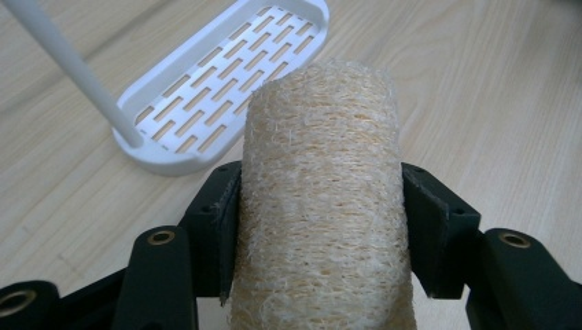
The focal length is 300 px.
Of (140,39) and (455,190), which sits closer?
(455,190)

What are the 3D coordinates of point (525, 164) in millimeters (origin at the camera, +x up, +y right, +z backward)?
(1, 138, -175)

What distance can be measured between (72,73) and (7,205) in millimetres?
101

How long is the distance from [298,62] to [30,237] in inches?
7.04

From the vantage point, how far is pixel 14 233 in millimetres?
150

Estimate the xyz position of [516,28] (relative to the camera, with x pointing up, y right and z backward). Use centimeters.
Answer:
(10.6, 17.4, -22.8)

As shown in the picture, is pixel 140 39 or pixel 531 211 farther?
pixel 140 39

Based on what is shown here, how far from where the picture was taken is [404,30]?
0.22m

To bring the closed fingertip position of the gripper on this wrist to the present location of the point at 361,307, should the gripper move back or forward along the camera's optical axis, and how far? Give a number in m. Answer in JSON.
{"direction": "back", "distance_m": 0.057}

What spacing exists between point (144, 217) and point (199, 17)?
156 mm

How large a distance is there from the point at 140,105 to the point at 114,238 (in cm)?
7.9

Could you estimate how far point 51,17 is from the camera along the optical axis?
0.22 metres

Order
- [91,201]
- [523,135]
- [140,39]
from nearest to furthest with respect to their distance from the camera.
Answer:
[91,201] < [523,135] < [140,39]

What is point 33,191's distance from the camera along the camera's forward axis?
0.16 meters

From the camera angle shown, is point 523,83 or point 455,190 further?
point 523,83

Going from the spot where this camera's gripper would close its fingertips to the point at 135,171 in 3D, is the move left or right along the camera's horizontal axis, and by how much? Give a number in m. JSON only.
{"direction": "left", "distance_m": 0.097}

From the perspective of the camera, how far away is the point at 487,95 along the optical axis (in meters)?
0.20

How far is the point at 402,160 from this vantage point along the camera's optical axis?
0.568 feet

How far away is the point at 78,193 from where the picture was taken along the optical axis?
0.16 metres

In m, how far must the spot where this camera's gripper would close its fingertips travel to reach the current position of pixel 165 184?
0.09

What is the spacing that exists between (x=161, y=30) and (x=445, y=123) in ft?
0.68

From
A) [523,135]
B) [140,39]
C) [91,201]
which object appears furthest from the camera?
[140,39]

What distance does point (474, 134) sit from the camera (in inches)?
7.23

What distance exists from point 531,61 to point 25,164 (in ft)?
1.10

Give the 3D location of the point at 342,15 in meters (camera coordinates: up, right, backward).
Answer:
(0.114, 0.039, -0.227)

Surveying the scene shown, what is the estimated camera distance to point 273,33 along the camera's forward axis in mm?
215

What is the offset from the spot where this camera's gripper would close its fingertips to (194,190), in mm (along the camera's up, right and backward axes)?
(-6, -62, -48)
